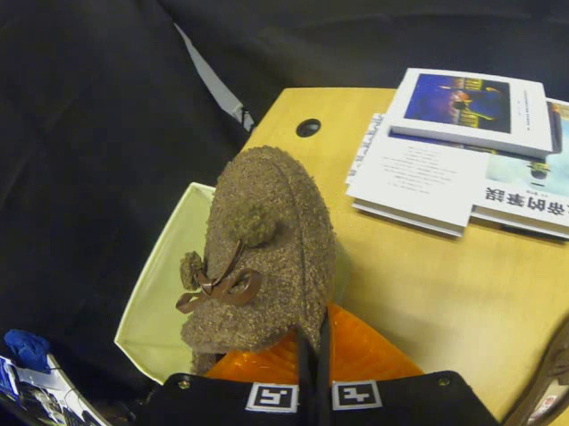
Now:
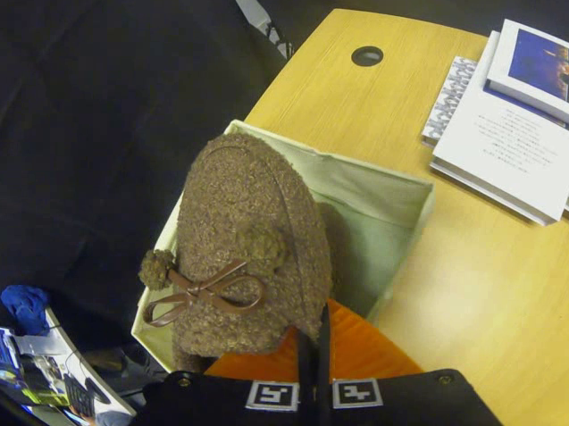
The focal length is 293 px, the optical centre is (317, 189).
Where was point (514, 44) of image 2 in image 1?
[412, 89]
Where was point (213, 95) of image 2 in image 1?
[194, 173]
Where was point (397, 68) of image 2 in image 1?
[331, 133]
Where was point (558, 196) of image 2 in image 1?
[465, 207]
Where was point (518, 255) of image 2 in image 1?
[448, 269]
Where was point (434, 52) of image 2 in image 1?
[360, 113]
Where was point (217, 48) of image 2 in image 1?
[194, 131]
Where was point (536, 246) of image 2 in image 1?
[464, 256]
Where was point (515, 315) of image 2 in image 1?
[459, 324]
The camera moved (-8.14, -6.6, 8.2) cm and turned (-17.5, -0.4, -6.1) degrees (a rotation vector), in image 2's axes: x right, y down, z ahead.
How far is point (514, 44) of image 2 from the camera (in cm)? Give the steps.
Same point in image 1: (412, 89)
Lens distortion: too large to triangulate
Estimated depth: about 28.6 cm
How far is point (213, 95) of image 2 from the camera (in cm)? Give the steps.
Same point in image 1: (194, 173)
Lens distortion: too large to triangulate
Estimated depth: about 81.4 cm
